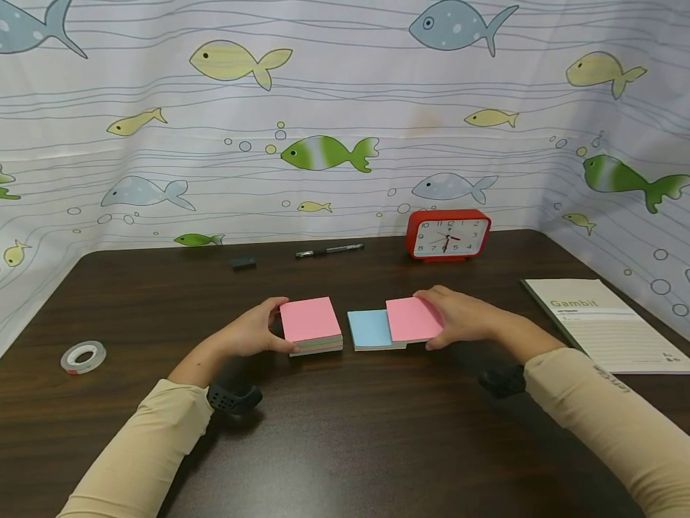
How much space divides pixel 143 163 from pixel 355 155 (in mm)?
369

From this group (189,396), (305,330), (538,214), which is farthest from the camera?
(538,214)

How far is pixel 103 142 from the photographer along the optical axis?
47.8cm

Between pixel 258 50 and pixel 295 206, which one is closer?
pixel 258 50

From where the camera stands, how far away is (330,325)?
0.47m

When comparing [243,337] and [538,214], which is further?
[538,214]

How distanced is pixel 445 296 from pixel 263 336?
0.25 meters

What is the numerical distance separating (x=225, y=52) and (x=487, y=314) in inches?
20.60

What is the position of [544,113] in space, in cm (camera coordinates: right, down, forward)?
(35.0, -28.6, 62.6)

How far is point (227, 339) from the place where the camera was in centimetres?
37.6

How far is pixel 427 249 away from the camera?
678 millimetres

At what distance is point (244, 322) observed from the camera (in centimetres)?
40.8

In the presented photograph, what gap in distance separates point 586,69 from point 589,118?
0.318ft

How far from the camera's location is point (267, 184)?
0.61 meters

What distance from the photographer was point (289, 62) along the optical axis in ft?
1.56

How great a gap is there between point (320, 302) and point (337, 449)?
20.7 cm

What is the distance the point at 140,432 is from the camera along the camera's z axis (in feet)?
0.96

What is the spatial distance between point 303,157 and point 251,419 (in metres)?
0.46

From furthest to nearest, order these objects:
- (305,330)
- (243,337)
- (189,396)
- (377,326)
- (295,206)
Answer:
(295,206)
(377,326)
(305,330)
(243,337)
(189,396)

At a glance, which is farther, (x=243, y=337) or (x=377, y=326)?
(x=377, y=326)

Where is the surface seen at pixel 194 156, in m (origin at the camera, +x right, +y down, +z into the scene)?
(-0.254, -0.192, 0.543)

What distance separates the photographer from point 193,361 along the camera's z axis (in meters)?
0.35

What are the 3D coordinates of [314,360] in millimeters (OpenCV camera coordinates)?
(-44, 160, 473)
